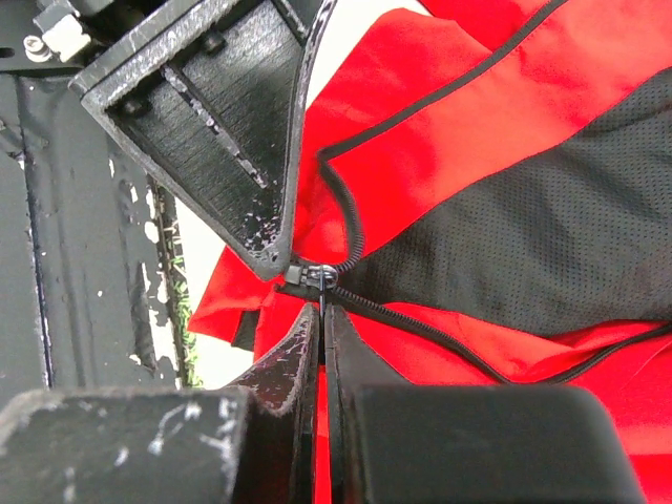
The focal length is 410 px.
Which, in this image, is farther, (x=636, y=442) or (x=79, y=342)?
(x=79, y=342)

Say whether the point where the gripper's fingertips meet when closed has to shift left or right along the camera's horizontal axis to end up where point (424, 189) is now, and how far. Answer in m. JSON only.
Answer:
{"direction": "right", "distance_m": 0.053}

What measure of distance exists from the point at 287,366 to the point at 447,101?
0.213 m

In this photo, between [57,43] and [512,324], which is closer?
[57,43]

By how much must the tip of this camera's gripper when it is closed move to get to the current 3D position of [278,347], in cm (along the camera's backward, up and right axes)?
(5.0, -0.2, -1.0)

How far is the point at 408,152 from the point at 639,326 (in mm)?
156

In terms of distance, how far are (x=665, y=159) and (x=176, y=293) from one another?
27.0cm

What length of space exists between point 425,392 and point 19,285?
0.241 meters

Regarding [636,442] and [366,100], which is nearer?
[636,442]

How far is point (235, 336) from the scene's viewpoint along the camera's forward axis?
219 millimetres

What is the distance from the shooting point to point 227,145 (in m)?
0.131

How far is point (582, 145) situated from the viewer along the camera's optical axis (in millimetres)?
229

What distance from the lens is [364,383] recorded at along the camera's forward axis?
0.078 metres

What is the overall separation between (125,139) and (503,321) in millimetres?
185

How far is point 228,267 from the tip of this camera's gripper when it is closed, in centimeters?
7.4

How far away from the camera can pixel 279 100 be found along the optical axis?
13.0 centimetres

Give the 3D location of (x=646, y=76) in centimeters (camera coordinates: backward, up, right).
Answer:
(-22.2, 9.8, 16.9)

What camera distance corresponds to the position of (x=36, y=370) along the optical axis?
20.2 centimetres

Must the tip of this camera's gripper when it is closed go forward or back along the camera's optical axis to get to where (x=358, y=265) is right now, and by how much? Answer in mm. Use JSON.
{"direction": "forward", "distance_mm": 81}

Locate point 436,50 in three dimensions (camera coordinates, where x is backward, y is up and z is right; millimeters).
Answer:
(-253, 127, 62)

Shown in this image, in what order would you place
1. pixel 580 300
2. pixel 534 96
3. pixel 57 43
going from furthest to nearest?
1. pixel 534 96
2. pixel 580 300
3. pixel 57 43

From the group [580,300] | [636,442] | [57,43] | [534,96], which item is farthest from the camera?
[534,96]

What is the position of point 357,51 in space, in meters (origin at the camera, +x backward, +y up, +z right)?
(-0.264, 0.131, 0.014)

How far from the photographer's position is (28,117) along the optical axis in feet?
0.727

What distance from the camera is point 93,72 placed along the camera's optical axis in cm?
10.8

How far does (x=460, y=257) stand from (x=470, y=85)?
11.0 cm

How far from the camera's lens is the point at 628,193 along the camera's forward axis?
21.1cm
